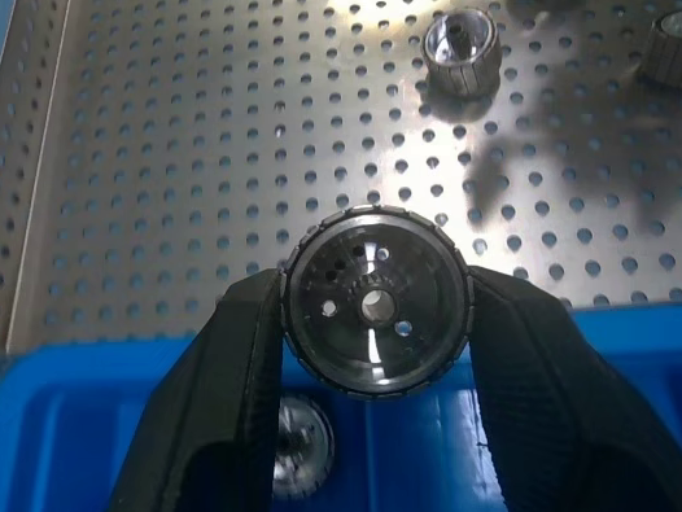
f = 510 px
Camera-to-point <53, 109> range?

Roughly 11.5 inches.

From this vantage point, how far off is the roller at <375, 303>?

Roughly 3.9 inches.

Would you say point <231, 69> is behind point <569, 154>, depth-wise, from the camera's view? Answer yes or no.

Yes.

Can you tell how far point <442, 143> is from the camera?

Roughly 9.8 inches.

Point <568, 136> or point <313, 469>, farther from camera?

Point <568, 136>.

